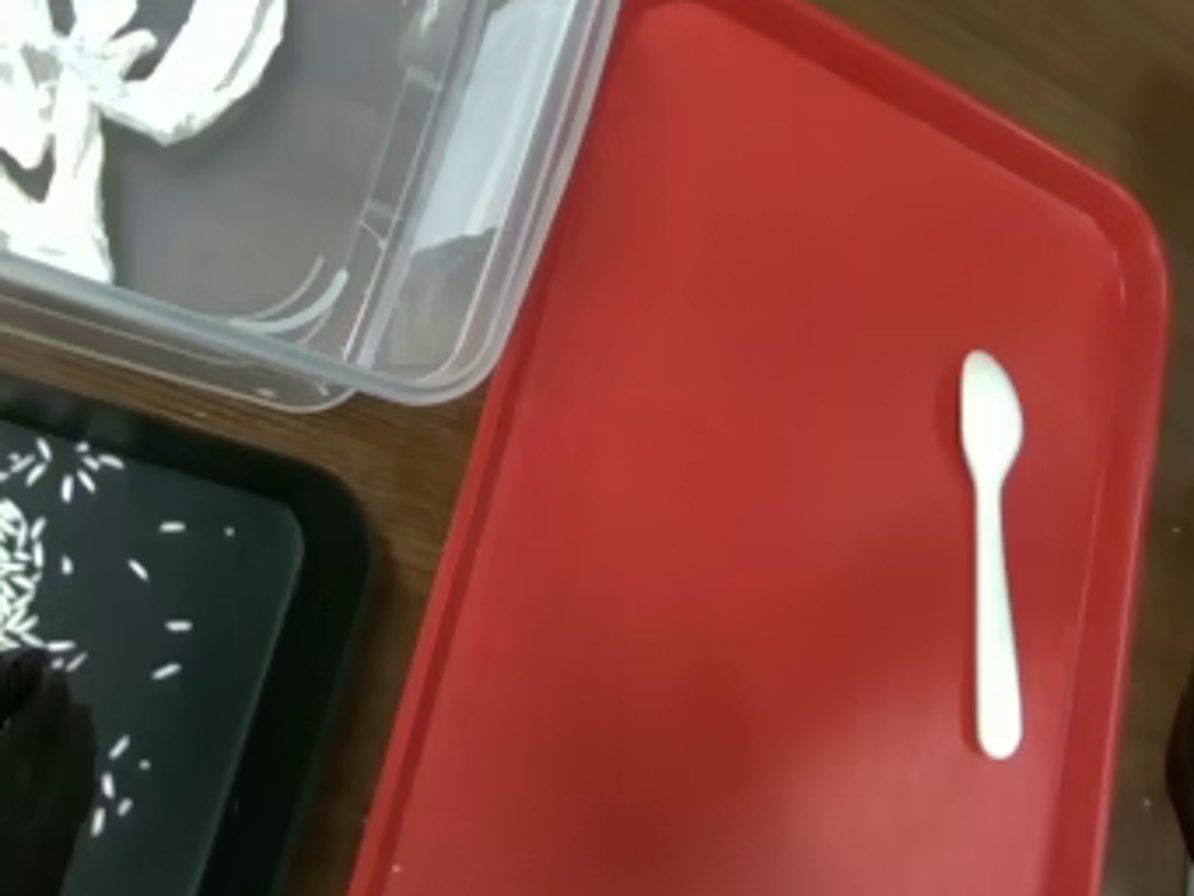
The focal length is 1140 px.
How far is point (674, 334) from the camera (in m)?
0.401
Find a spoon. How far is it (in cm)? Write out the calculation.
Pixel: (989, 390)
Edge pixels: (994, 358), (994, 757)
Apparent size = 757 - 358 = 399 px
Real size ~ 15.6 cm
Distance from the camera = focal length * real size / apparent size = 1140 * 15.6 / 399 = 44.6 cm
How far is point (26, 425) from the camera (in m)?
0.302
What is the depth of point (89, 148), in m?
0.299
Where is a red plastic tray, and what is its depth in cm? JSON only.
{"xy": [684, 761], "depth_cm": 38.1}
